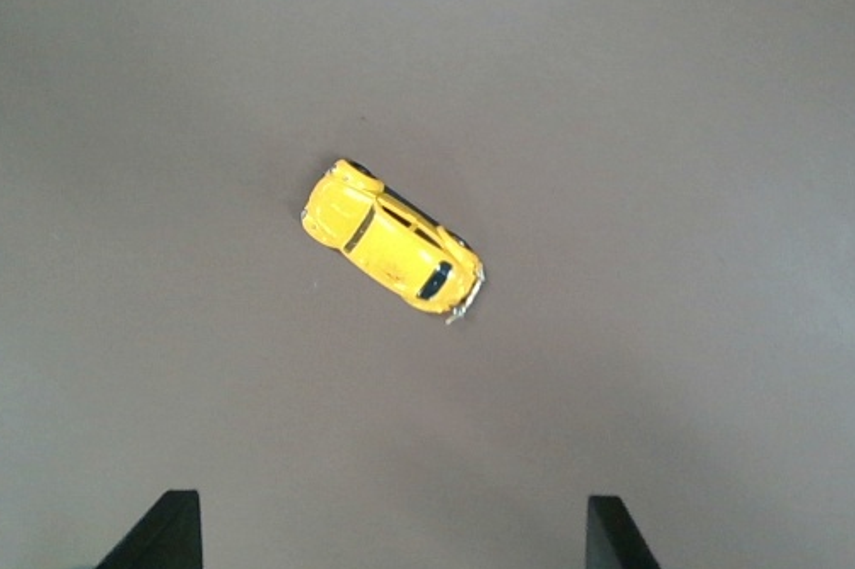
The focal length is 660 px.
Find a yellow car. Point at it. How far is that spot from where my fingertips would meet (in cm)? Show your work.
Where the fingertips would meet: pixel (399, 508), depth ≈ 16.4 cm
Yellow car: pixel (354, 214), depth ≈ 35.9 cm
Forward = object depth - fingertip depth = 35.9 - 16.4 = 19.5 cm
Right of the fingertips ≈ -3.7 cm
Down from the fingertips ≈ -8.9 cm
Total distance = sqrt(forward^2 + right^2 + down^2) = sqrt(19.5^2 + (-3.7)^2 + (-8.9)^2) = 21.8 cm
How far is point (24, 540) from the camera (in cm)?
46.1
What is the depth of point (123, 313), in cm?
41.6
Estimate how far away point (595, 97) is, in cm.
36.0
